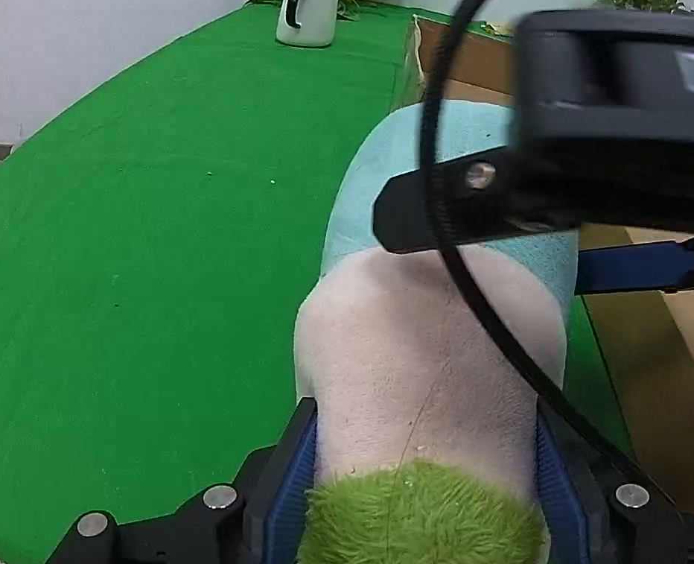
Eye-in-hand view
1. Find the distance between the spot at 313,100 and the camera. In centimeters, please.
approx. 51.6 centimeters
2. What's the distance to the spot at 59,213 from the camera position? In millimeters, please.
approx. 306 millimeters
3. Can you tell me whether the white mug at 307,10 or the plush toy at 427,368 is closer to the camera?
the plush toy
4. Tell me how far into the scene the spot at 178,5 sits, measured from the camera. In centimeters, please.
approx. 136.9 centimeters
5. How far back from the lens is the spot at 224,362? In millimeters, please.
approx. 233 millimeters
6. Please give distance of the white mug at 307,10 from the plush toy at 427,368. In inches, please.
approx. 29.0 inches
